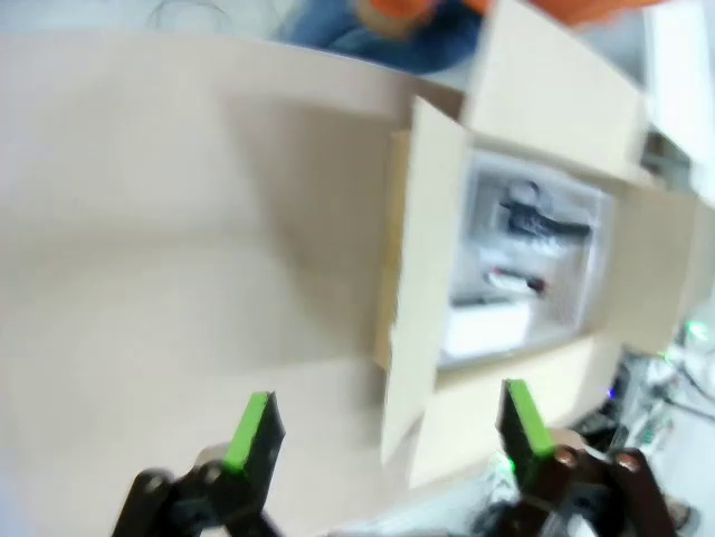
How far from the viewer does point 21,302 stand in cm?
25.4

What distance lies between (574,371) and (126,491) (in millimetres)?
590

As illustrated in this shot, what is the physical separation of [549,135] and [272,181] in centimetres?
27.3

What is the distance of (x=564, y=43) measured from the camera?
311 mm

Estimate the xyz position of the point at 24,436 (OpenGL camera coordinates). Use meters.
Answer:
(-0.315, -0.153, -0.266)

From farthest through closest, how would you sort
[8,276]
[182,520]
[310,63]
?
[310,63] → [8,276] → [182,520]

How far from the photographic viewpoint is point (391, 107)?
1.249 ft

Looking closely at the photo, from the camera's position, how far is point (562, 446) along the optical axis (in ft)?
0.310

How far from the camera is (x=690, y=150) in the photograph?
87.7 centimetres

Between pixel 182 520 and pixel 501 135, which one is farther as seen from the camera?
pixel 501 135

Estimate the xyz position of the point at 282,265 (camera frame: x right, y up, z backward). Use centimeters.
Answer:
(-6.9, 0.8, -36.7)

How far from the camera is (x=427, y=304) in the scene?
1.055 ft

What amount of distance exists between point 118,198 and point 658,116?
3.403ft

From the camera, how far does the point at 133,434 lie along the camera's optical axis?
12.85 inches

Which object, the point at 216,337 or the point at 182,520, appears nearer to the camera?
the point at 182,520

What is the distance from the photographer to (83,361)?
0.291 metres

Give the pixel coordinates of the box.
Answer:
(419, 281)

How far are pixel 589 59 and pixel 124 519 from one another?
489mm
